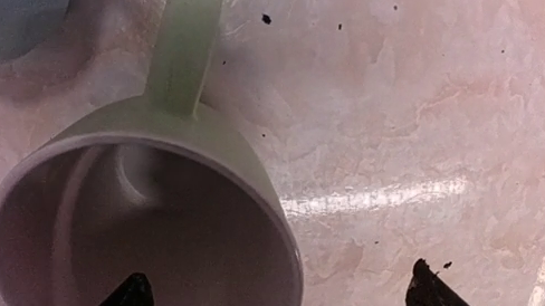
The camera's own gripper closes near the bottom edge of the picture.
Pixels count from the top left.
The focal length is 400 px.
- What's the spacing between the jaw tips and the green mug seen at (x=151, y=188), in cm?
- I'd put it at 10.1 centimeters.
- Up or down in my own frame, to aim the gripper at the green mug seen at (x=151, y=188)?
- Move the gripper down.
